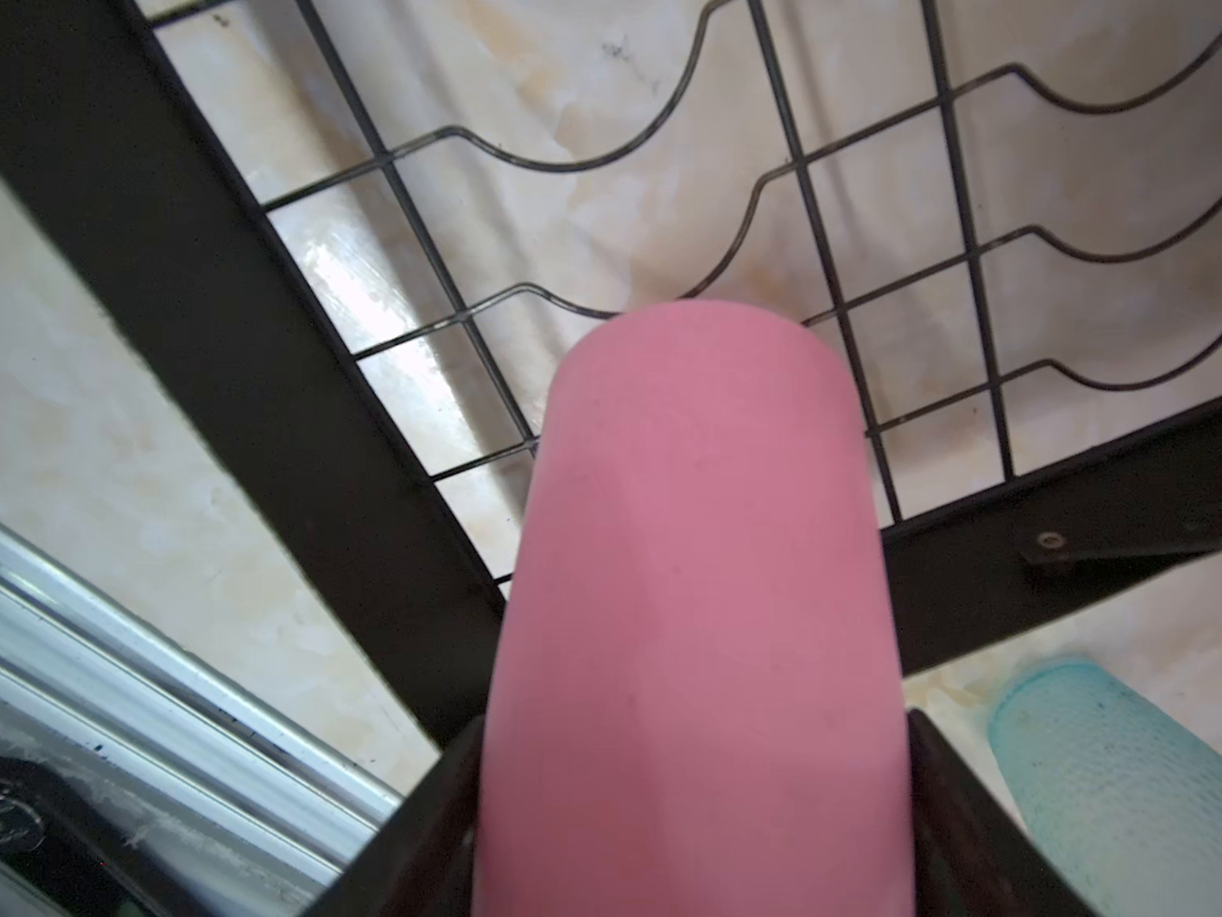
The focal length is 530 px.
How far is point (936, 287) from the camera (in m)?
0.16
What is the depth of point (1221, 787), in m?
0.16
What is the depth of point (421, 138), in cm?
13.9
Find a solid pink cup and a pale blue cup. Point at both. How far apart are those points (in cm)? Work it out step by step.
Solid pink cup: pixel (699, 625), depth ≈ 6.9 cm
Pale blue cup: pixel (1167, 789), depth ≈ 16.4 cm
Difference in the image plane ≈ 16.6 cm
Depth difference = 16.4 − 6.9 = 9.5 cm
Distance = √(difference in the image plane² + depth difference²) = √(16.6² + 9.5²) = 19.1 cm
